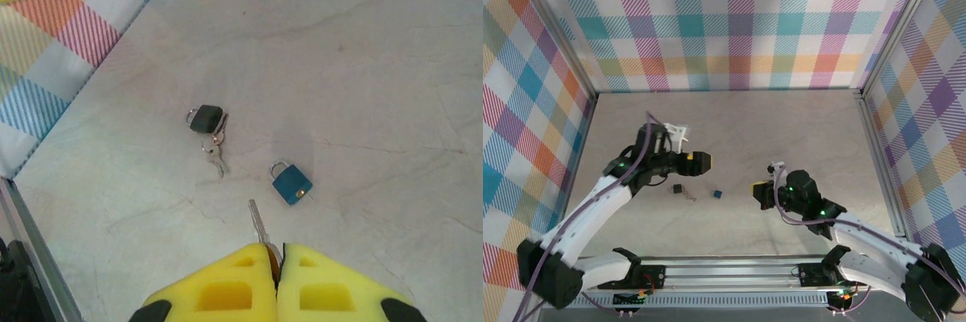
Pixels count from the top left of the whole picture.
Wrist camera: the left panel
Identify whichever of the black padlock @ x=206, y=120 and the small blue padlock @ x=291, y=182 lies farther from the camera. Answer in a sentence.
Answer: Looking at the black padlock @ x=206, y=120 and the small blue padlock @ x=291, y=182, the one further back is the black padlock.
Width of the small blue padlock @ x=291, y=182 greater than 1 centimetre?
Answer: Yes
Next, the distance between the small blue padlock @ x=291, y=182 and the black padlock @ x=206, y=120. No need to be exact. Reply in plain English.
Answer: Straight-line distance, the small blue padlock @ x=291, y=182 to the black padlock @ x=206, y=120: 14 centimetres.
